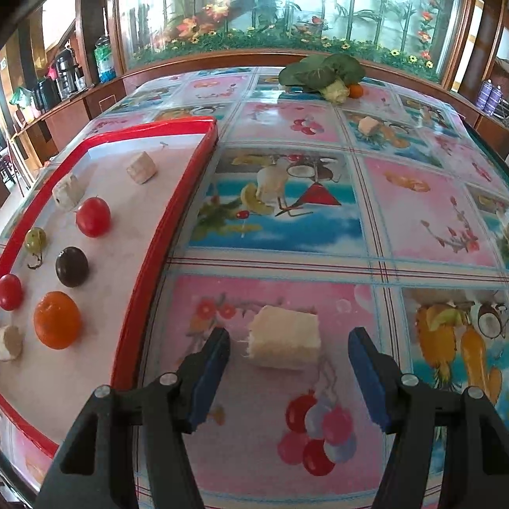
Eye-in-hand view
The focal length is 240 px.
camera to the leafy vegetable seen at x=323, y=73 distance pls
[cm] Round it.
28 cm
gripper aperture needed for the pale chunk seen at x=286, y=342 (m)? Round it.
0.03 m
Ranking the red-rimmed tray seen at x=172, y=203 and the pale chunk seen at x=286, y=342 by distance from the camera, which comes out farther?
the red-rimmed tray
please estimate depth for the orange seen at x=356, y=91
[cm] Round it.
32 cm
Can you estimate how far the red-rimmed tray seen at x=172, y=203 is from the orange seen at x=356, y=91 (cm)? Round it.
38 cm
